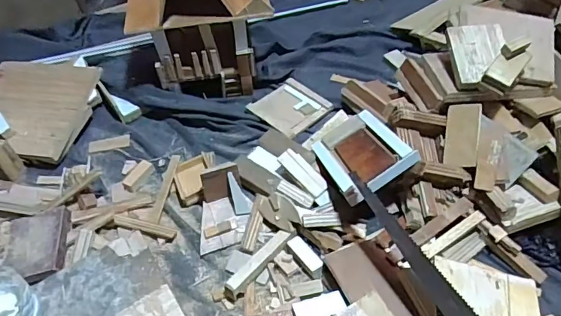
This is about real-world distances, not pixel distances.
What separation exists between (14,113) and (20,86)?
0.229 ft

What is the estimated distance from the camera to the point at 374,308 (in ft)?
1.629

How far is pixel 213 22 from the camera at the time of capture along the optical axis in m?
0.709

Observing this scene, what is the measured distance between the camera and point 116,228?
2.146 ft

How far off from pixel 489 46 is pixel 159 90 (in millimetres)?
520

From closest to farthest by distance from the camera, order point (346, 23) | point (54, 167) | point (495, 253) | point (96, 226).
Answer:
point (495, 253)
point (96, 226)
point (54, 167)
point (346, 23)

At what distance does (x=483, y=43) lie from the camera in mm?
654

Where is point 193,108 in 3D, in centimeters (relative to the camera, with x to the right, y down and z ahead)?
(-14.5, -8.2, 76.1)

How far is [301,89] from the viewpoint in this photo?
2.655 feet

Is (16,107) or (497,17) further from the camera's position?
(16,107)

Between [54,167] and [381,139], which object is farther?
[54,167]

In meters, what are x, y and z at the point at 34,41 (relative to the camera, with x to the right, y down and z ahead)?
(-0.502, -0.239, 0.931)

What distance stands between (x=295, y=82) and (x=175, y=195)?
0.300 meters

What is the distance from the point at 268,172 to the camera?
0.676m

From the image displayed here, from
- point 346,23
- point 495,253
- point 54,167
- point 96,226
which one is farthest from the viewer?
point 346,23

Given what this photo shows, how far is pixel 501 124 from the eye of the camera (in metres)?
0.629

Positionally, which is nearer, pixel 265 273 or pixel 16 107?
pixel 265 273

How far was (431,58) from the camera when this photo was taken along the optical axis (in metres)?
0.714

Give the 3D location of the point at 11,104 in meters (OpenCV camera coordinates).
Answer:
(-0.465, -0.092, 0.789)

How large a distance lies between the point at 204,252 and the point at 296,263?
0.129 meters

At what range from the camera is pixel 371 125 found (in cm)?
66.8

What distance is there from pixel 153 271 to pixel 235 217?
0.434 feet

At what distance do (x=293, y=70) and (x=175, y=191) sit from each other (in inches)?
12.33
